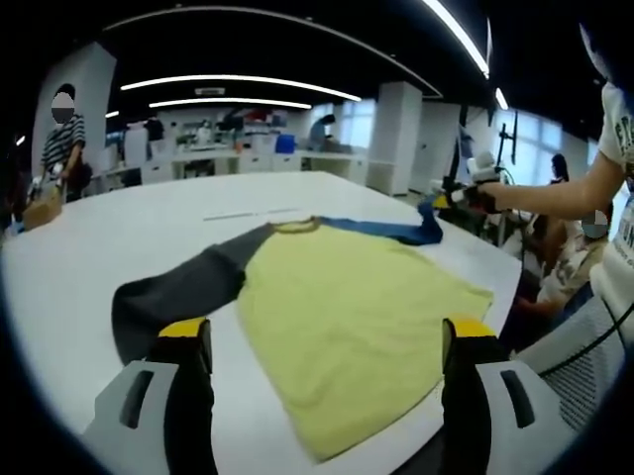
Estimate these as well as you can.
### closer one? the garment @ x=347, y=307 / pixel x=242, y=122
The garment @ x=347, y=307 is closest.

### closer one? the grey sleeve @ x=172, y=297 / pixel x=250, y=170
The grey sleeve @ x=172, y=297 is closest.

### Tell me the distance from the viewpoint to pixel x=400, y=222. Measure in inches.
The depth is 24 inches.

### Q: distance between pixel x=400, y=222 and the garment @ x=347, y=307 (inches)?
They're about 16 inches apart.

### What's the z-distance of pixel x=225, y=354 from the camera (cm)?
I'd say 17 centimetres.

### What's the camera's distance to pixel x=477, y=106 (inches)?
The depth is 112 inches.

